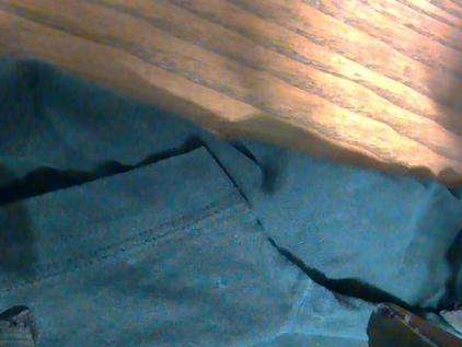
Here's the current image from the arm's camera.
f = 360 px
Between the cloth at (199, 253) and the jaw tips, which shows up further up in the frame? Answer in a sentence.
In the frame, the cloth at (199, 253) appears further up.
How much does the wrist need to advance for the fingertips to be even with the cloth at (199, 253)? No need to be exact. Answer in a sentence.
Along the tool axis, the cloth at (199, 253) sits beyond the tool tip by 5 centimeters.
